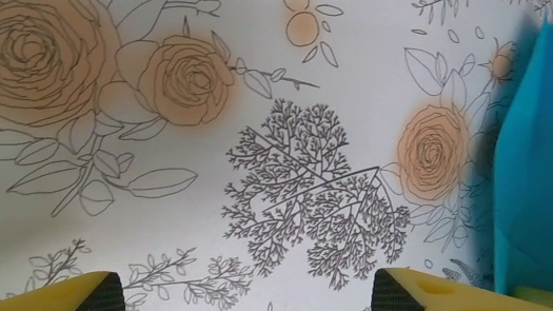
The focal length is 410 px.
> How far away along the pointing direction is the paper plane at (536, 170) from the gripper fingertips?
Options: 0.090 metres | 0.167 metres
0.090 metres
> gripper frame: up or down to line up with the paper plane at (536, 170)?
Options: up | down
down
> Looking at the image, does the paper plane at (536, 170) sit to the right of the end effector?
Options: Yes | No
Yes
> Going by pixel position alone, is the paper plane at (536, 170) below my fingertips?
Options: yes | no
no
